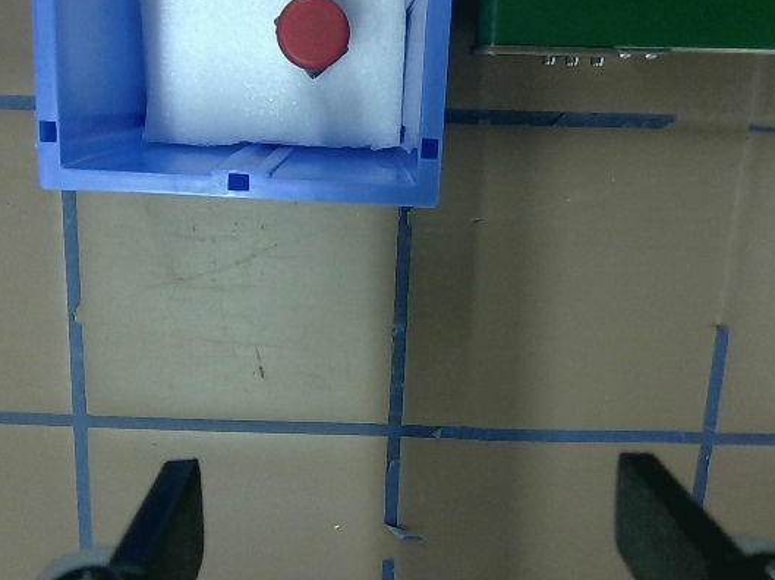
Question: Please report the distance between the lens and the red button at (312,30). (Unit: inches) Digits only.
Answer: 13.8

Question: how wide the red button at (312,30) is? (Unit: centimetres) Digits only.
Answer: 3.8

